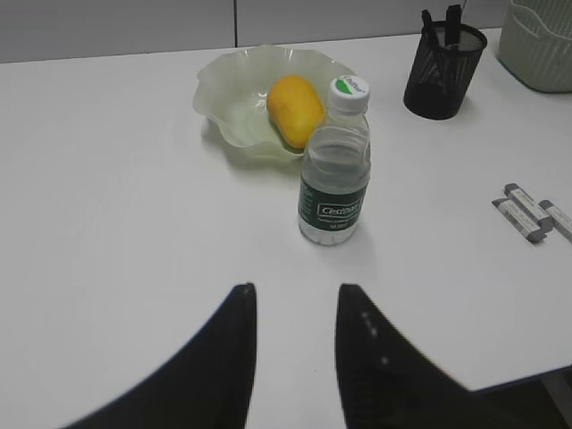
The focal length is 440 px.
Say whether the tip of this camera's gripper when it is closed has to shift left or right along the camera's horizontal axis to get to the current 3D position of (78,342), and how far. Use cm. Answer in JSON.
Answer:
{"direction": "left", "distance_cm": 17.0}

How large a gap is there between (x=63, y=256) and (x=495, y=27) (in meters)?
0.790

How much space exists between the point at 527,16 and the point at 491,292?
44.1cm

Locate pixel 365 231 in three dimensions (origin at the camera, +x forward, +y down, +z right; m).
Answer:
(0.455, 0.034, 0.083)

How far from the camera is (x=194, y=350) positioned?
0.084 metres

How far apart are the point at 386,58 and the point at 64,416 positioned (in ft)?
2.061

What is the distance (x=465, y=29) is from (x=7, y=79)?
613 mm

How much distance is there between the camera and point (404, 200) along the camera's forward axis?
48.9cm

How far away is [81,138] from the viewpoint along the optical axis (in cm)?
52.5

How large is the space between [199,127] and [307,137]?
145mm

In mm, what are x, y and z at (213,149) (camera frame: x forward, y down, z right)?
(527, -59, -87)

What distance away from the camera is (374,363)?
8.0cm

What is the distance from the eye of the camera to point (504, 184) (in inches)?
20.30

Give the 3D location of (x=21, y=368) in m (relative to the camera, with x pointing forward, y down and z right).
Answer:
(0.340, 0.131, -0.203)

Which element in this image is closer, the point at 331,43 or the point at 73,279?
the point at 73,279

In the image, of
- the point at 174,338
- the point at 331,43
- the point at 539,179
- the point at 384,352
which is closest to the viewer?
the point at 384,352

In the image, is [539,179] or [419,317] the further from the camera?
[539,179]

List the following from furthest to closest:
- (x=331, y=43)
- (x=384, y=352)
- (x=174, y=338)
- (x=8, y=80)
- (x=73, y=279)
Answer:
(x=331, y=43) > (x=8, y=80) > (x=73, y=279) > (x=174, y=338) > (x=384, y=352)

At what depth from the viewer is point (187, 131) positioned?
0.547m

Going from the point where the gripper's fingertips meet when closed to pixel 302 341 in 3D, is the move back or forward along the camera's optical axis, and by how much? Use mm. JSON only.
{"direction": "forward", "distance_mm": 249}

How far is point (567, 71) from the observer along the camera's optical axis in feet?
2.041

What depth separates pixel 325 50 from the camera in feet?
2.337

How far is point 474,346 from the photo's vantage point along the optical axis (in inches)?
14.82

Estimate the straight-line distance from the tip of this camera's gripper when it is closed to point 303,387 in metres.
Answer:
0.250

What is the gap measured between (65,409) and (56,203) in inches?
8.40

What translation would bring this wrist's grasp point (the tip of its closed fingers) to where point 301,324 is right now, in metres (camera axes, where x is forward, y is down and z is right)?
(0.259, 0.073, 0.011)

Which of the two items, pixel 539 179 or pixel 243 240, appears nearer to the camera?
pixel 243 240
